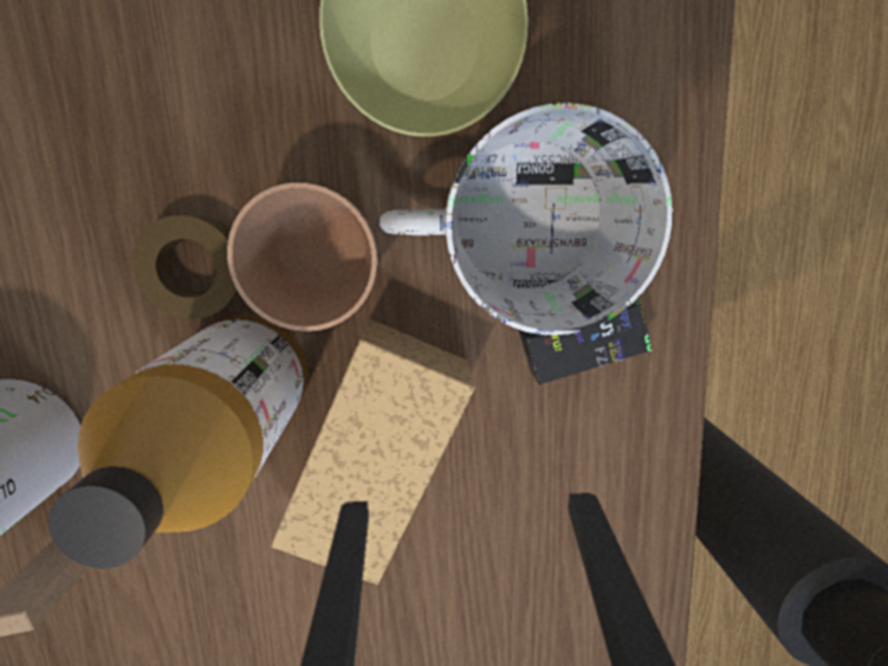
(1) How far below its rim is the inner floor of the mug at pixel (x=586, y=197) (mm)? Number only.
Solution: 72
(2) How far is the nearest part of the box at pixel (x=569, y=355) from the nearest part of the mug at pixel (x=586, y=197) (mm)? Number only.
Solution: 16
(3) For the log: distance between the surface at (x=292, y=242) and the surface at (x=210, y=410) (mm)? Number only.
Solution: 125
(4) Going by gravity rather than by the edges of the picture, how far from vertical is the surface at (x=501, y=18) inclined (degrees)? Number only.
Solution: 40
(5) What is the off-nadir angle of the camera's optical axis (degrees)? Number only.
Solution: 15
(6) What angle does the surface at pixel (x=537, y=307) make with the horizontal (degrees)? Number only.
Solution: 84
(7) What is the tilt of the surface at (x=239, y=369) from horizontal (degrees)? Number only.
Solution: 90
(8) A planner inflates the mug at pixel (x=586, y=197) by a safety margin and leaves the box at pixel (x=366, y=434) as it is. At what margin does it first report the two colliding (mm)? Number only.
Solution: 43
